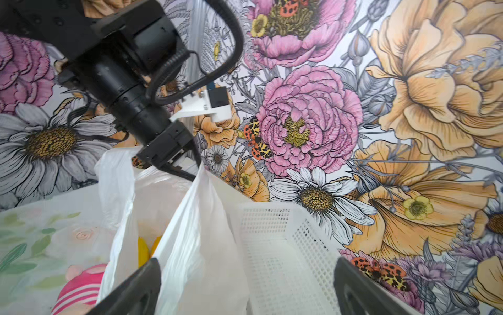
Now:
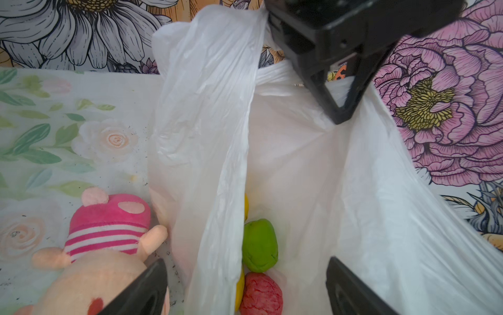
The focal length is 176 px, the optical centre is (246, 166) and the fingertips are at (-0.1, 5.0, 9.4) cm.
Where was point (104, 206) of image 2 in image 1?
[77, 277]
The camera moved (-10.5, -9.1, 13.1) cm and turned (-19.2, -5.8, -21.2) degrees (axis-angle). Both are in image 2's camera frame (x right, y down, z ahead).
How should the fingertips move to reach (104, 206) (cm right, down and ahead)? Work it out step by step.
Match in image 1: (77, 277)
Lens distortion: small, but non-square pixels can throw off triangulation
Estimated depth ≈ 22.3 cm
Right of the camera ≈ -18.0 cm
Down from the camera ≈ 4.6 cm
From the fingertips = (right, down, depth) − fingertips = (-18.0, 4.6, 22.3) − (-0.1, 5.0, 9.4) = (-17.9, -0.4, 12.9) cm
Is that point where the fingertips would close? no
